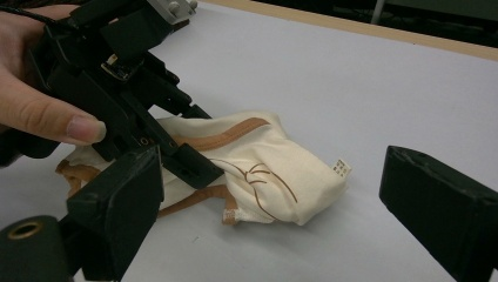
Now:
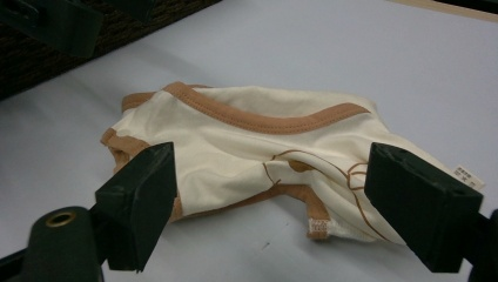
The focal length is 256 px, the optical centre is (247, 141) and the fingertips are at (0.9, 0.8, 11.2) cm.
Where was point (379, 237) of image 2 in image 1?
[272, 218]
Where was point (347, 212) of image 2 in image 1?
[247, 200]
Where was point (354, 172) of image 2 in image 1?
[254, 171]
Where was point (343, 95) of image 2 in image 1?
[249, 112]
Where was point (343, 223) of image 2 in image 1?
[247, 210]
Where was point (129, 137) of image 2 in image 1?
[80, 165]
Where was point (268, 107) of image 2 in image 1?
[189, 131]
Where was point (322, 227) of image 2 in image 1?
[231, 214]
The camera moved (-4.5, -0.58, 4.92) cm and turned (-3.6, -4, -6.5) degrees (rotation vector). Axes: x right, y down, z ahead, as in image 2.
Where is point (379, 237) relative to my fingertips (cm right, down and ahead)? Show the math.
In image 1: (272, 218)
Lens distortion: small
With the camera's turn undone = (272, 218) rotated by (3.6, 4, 6.5) degrees = (282, 205)
Parallax in x = 282 − 379 = -97 px
Pixels from centre = 282 − 247 = 35 px
Depth = (focal length × move right − pixels from centre × move ahead) ÷ parallax = (256 × (-4.5) − 35 × 4.92) ÷ (-97) = (-1152 − 172.2) ÷ (-97) = -1324.2 ÷ (-97) = 13.7 cm
Right of the camera = (x − centre x) × depth ÷ focal length = (379 − 247) × 13.7 ÷ 256 = 7.1 cm
Down from the camera = (y − centre y) × depth ÷ focal length = (237 − 141) × 13.7 ÷ 256 = 5.1 cm
Offset = (right, down, depth) − fingertips = (7.1, 5.1, 13.7) − (0.9, 0.8, 11.2) = (6.2, 4.3, 2.5) cm
Between the fingers? no
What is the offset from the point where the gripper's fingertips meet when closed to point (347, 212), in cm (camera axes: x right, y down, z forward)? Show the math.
In image 1: (247, 200)
Lens distortion: small
With the camera's turn undone = (247, 200) rotated by (3.6, 4, 6.5) degrees = (259, 184)
Parallax in x = 259 − 347 = -88 px
Pixels from centre = 259 − 247 = 12 px
Depth = (focal length × move right − pixels from centre × move ahead) ÷ parallax = (256 × (-4.5) − 12 × 4.92) ÷ (-88) = (-1152 − 59.04) ÷ (-88) = -1211.04 ÷ (-88) = 13.8 cm
Right of the camera = (x − centre x) × depth ÷ focal length = (347 − 247) × 13.8 ÷ 256 = 5.4 cm
Down from the camera = (y − centre y) × depth ÷ focal length = (212 − 141) × 13.8 ÷ 256 = 3.8 cm
Offset = (right, down, depth) − fingertips = (5.4, 3.8, 13.8) − (0.9, 0.8, 11.2) = (4.5, 3.0, 2.6) cm
Between the fingers? no
